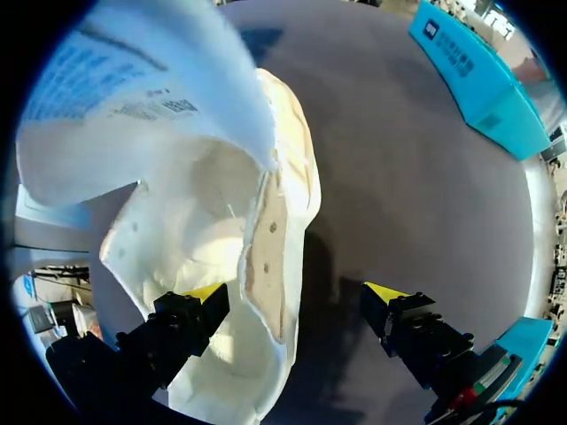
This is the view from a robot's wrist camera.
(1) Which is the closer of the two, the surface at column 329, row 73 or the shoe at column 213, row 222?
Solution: shoe at column 213, row 222
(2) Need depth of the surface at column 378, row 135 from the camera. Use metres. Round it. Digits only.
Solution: 0.18
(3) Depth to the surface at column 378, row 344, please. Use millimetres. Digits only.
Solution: 147
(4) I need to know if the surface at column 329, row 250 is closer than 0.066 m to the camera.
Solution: no
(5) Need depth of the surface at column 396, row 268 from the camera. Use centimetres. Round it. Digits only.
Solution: 16
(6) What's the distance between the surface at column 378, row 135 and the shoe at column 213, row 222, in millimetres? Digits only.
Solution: 195
